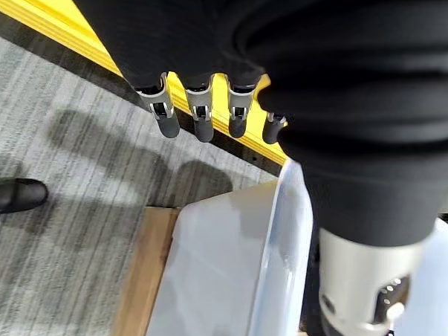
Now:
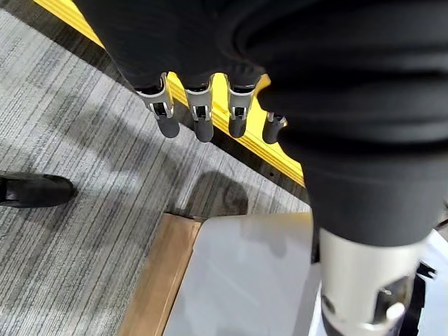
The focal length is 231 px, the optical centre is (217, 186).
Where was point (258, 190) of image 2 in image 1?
[242, 175]
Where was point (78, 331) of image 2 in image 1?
[69, 332]
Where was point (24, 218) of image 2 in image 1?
[0, 225]
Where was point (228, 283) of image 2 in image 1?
[201, 264]
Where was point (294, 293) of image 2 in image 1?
[255, 261]
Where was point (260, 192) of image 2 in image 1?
[244, 177]
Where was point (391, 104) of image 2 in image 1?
on the gripper
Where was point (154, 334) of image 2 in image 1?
[140, 324]
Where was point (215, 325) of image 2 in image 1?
[191, 306]
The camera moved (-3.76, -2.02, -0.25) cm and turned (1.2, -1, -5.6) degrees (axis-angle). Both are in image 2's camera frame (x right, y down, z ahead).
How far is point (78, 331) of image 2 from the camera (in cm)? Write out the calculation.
Same point in image 1: (69, 332)
Lens distortion: small
With the camera's turn undone = (69, 332) rotated by (-1.2, 1, 5.6) degrees = (59, 322)
Disparity in x = 59 − 78 = -19 px
Pixels from centre = 59 − 217 = -158 px
Depth = (focal length × move right − pixels from centre × move ahead) / disparity = (231 × (-3.76) − (-158) × (-0.25)) / (-19) = (-868.56 − 39.5) / (-19) = -908.06 / (-19) = 47.8 cm
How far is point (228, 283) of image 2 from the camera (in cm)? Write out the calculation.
Same point in image 1: (201, 264)
Lens distortion: small
With the camera's turn undone = (201, 264) rotated by (-1.2, 1, 5.6) degrees = (197, 268)
Disparity in x = 197 − 228 = -31 px
Pixels from centre = 197 − 217 = -20 px
Depth = (focal length × move right − pixels from centre × move ahead) / disparity = (231 × (-3.76) − (-20) × (-0.25)) / (-31) = (-868.56 − 5) / (-31) = -873.56 / (-31) = 28.2 cm
